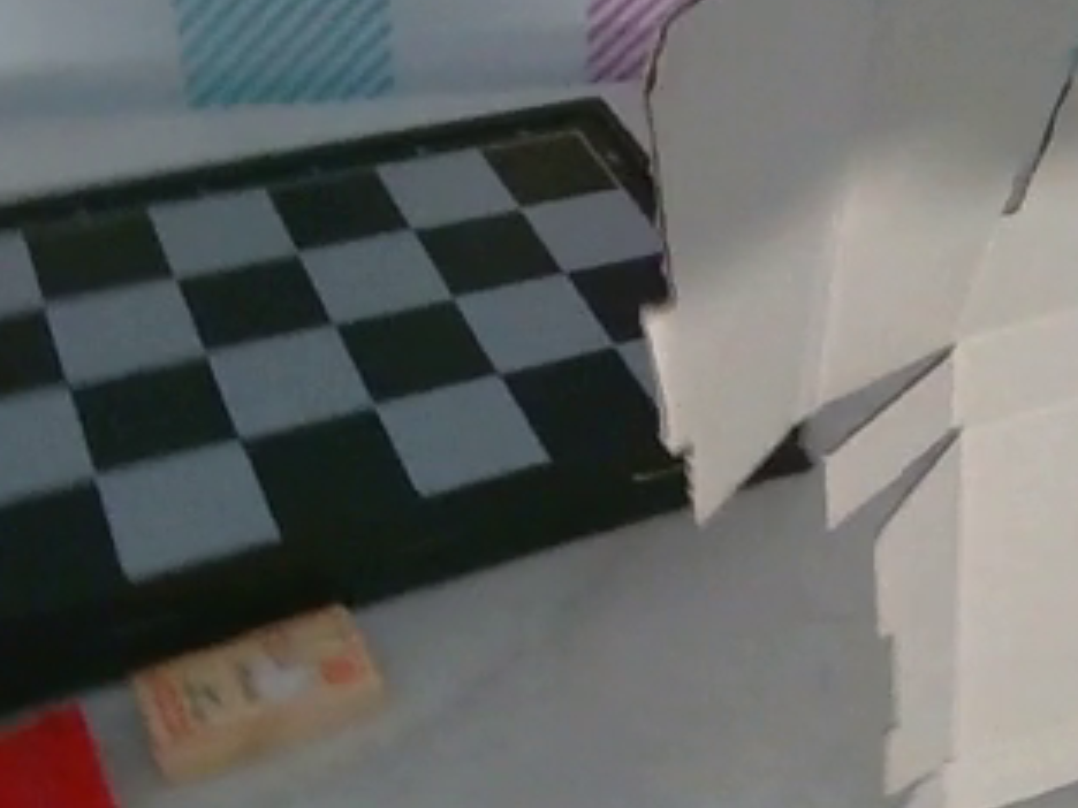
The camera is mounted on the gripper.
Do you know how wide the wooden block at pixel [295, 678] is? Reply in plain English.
The real-world width of the wooden block at pixel [295, 678] is close to 3.1 cm.

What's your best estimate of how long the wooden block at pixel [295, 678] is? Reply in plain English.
The real-world length of the wooden block at pixel [295, 678] comes to approximately 5.8 cm.

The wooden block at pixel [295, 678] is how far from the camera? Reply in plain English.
The wooden block at pixel [295, 678] is at a depth of 36.5 cm.

